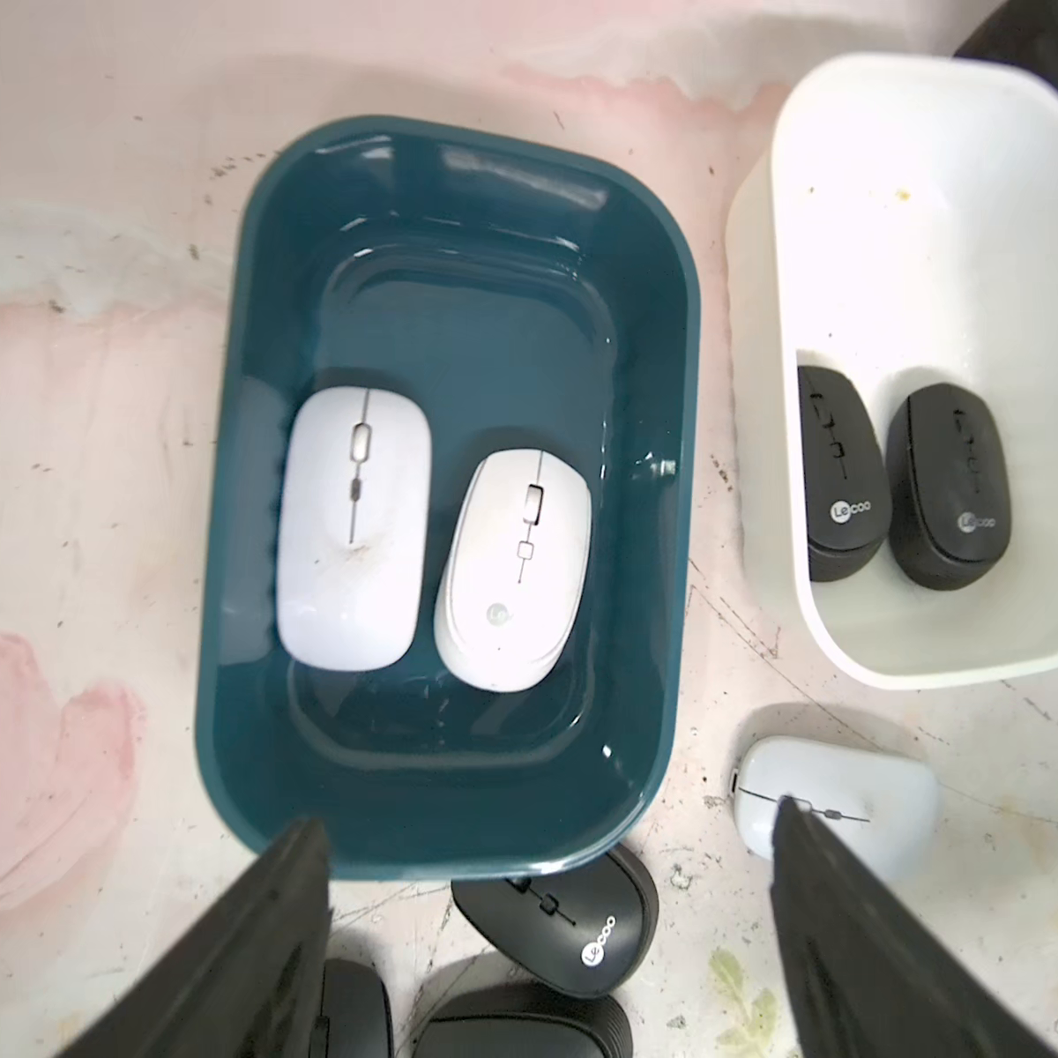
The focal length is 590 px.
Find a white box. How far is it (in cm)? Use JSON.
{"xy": [937, 183], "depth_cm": 31.2}
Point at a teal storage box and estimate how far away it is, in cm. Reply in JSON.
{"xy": [233, 459], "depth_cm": 19.6}
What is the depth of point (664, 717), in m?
0.220
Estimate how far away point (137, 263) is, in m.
0.250
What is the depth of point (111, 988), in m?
0.242
